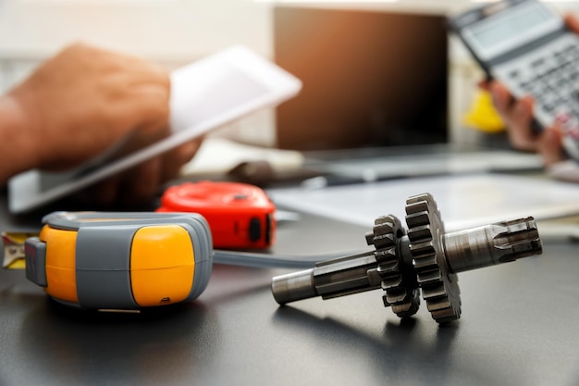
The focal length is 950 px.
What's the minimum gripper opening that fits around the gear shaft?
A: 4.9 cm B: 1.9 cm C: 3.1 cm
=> A
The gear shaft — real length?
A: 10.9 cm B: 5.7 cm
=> A
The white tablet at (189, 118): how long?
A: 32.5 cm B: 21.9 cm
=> B
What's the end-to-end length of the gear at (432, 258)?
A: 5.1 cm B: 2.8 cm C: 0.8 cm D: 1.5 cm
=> A
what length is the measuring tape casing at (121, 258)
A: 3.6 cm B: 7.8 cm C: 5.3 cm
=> B
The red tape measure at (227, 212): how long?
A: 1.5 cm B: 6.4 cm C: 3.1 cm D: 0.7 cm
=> B
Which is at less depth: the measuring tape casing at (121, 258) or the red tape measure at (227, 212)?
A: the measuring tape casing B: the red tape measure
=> A
